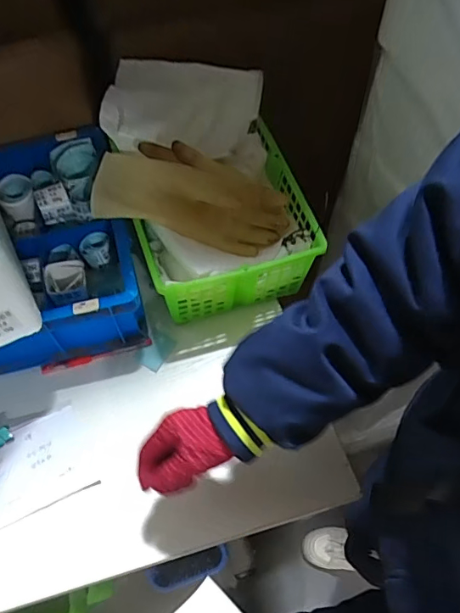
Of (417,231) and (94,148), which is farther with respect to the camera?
(94,148)

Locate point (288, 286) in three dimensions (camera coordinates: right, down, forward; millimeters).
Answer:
(75, -19, 654)

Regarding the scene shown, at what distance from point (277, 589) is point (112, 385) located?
81.0 centimetres

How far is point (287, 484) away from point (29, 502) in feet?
0.984

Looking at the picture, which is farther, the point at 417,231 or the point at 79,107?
the point at 79,107

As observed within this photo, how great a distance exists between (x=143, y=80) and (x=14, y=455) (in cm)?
52.6

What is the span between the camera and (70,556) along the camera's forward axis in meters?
0.480

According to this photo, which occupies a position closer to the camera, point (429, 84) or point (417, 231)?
point (417, 231)

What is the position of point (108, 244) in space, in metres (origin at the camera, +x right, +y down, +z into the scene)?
(-0.166, -0.076, 0.652)

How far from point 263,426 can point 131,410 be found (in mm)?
246

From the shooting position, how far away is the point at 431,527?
40.0 centimetres

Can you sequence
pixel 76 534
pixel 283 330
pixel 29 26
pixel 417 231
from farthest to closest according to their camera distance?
pixel 29 26 > pixel 76 534 > pixel 283 330 > pixel 417 231

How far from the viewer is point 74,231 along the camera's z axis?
2.132 feet

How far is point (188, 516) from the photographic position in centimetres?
50.6

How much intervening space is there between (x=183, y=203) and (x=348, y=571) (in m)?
0.950

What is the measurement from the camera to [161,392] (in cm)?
59.5

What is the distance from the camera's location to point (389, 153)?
0.663 meters

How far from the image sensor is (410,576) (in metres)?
0.418

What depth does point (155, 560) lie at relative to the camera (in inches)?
18.96

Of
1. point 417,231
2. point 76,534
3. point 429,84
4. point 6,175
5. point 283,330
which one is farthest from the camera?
point 6,175

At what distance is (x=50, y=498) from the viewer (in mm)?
512

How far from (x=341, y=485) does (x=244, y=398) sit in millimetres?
217

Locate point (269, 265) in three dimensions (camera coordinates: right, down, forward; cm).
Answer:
(4.4, -4.2, 58.0)
